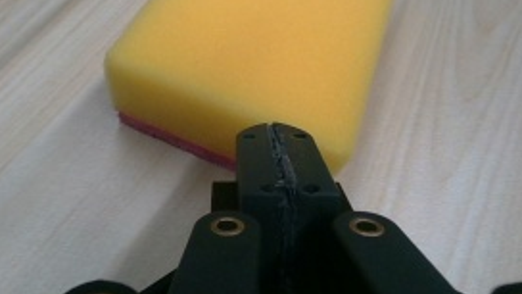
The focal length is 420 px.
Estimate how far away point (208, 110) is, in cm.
11.5
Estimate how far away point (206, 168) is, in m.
0.133
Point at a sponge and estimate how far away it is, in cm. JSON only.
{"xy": [246, 49], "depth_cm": 12.2}
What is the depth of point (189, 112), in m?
0.119
